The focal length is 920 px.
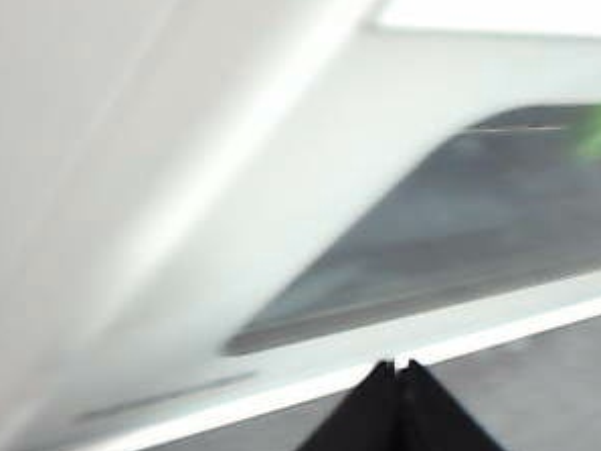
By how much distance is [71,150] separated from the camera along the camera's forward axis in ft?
0.411

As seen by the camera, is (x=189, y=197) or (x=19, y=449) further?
(x=19, y=449)

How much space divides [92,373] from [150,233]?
48mm

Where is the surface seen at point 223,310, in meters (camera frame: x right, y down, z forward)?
(-0.013, 0.014, 0.154)

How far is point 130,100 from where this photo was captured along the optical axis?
0.111 m

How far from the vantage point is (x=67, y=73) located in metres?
0.122

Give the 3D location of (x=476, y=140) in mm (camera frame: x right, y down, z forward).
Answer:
(27, -13, 139)

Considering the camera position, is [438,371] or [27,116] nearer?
[27,116]

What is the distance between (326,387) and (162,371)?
85 millimetres

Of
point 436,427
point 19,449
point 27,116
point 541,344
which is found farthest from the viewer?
point 541,344

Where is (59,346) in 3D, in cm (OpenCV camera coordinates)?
(-3.5, 1.8, 14.1)

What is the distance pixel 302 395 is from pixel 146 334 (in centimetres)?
10.5

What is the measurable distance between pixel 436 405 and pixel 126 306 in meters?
0.047

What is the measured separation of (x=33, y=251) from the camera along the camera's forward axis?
0.460ft

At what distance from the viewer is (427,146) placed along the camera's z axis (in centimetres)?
12.6

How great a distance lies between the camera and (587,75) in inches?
4.86

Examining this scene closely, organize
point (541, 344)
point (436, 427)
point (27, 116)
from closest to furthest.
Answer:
point (436, 427) → point (27, 116) → point (541, 344)

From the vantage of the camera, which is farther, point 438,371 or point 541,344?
point 541,344

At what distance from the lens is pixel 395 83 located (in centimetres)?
10.3

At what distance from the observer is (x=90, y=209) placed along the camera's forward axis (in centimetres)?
12.4

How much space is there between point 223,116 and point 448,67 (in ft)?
0.088

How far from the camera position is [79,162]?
0.124 metres
